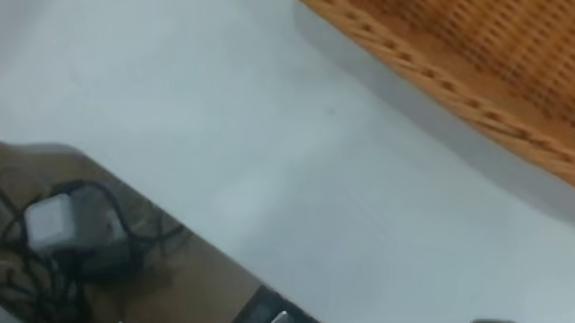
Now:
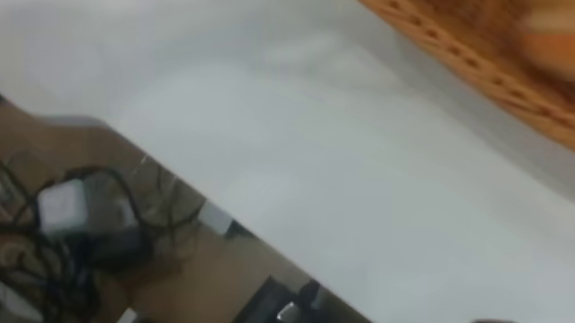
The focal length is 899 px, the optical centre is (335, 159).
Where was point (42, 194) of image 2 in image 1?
[29, 210]
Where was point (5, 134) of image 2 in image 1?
out of view
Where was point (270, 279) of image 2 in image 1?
[262, 288]
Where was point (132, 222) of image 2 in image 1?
[121, 235]
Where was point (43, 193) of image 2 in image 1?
[31, 208]
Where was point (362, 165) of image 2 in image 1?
[342, 187]
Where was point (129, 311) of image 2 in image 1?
out of view
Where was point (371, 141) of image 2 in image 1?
[350, 162]
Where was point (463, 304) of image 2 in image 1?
out of view
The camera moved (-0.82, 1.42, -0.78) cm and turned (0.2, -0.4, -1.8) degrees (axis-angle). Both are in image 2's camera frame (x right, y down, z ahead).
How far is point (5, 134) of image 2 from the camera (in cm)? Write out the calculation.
Same point in image 1: out of view, so can't triangulate
Estimated depth ≈ 170.8 cm
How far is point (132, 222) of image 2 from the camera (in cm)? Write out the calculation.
Same point in image 1: (121, 235)
Lens distortion: small
With the camera's turn undone = (121, 235) rotated by (-0.2, 0.4, 1.8) degrees = (125, 231)
Shift in y = 231 - 222 = 9 px, too small to triangulate
Estimated depth ≈ 151.6 cm
